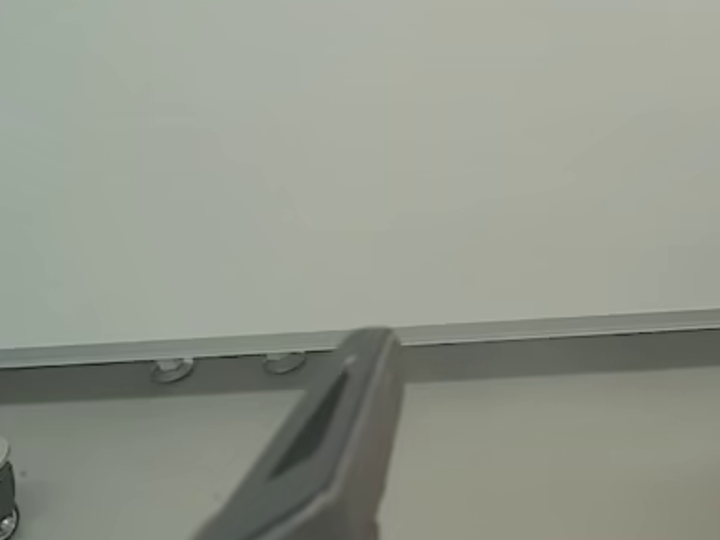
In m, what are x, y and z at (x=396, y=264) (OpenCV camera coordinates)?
(0.031, -0.004, 0.740)

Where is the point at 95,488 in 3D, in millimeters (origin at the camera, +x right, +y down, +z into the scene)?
(-213, 183, 807)

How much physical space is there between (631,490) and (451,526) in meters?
0.141

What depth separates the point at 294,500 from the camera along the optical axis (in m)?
0.085

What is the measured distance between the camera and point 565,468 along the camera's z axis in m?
0.710

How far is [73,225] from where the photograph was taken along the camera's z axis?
769 mm

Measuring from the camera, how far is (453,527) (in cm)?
68.8

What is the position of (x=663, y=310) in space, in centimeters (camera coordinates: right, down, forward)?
(24.9, 3.5, 72.1)

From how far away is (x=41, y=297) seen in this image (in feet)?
2.683

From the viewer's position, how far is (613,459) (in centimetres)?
70.4

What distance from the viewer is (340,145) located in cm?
69.0

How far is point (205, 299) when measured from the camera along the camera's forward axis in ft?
2.605

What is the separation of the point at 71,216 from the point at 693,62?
1.601 ft

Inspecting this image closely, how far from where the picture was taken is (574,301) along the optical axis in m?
0.733

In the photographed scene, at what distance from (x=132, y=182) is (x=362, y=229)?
0.175m

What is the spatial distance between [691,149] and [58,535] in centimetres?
57.7

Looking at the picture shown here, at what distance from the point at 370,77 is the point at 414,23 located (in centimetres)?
5.2
